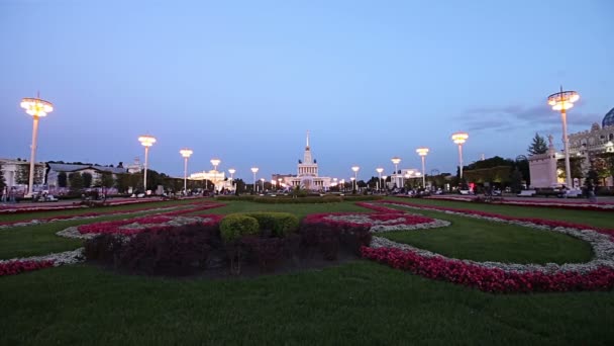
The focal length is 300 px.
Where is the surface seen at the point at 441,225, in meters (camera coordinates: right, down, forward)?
(5.22, 2.01, 11.59)

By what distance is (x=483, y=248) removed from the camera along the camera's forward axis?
24.7 feet

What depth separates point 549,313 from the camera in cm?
382

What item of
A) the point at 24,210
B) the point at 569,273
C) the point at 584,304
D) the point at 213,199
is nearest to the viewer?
the point at 584,304

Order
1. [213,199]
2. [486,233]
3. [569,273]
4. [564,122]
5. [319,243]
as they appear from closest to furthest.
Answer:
[569,273], [319,243], [486,233], [564,122], [213,199]

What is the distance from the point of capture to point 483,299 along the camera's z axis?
4293mm

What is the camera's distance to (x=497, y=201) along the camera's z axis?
75.5 feet

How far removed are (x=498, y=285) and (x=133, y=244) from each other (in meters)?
6.66

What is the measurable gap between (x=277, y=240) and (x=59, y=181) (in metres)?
97.6

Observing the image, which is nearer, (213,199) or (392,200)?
(392,200)

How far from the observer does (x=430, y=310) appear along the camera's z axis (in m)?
3.96

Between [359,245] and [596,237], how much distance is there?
23.4ft

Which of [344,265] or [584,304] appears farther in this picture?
[344,265]

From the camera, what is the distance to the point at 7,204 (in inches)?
985

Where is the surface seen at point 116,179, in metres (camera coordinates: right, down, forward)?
(-42.21, 1.46, 66.38)

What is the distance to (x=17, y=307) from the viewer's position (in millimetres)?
4113

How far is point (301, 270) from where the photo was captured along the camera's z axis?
5949 millimetres

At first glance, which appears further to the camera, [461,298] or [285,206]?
[285,206]

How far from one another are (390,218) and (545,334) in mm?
9896

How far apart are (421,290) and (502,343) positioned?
4.99 feet

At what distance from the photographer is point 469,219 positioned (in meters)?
13.8

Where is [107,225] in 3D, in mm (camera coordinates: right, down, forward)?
(-7667, 1999, 11508)

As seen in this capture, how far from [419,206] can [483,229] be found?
10604 mm
